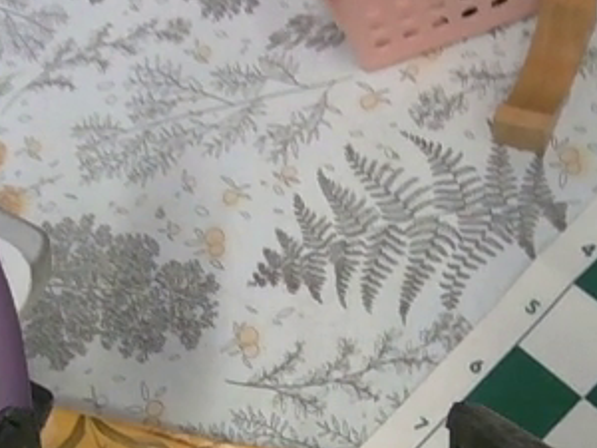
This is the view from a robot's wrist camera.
(1) Tell me if the spot at pixel (313, 54) is farther away than the spot at pixel (395, 419).
a) Yes
b) No
Solution: a) Yes
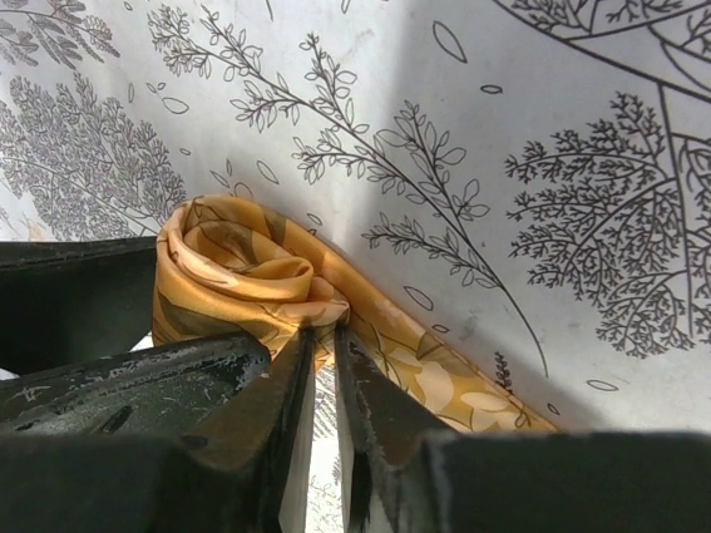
(2) Tell me if the spot at pixel (149, 102) is farther away than the spot at pixel (674, 94).
a) Yes
b) No
Solution: a) Yes
